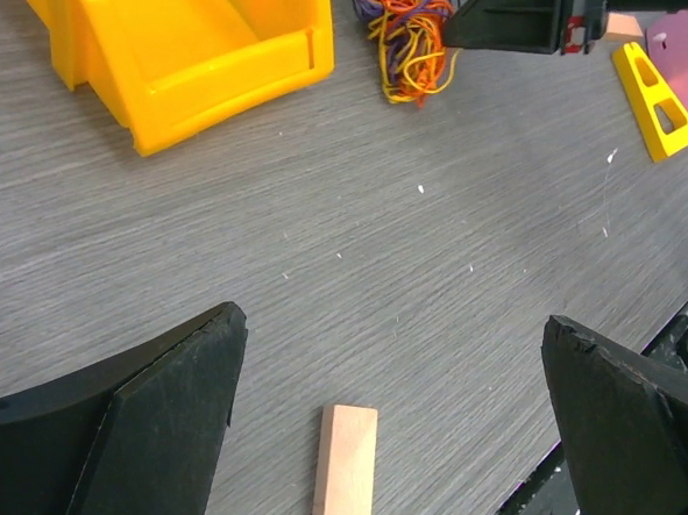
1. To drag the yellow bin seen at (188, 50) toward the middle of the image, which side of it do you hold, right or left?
right
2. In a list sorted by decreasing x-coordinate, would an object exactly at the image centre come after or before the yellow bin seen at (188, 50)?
before
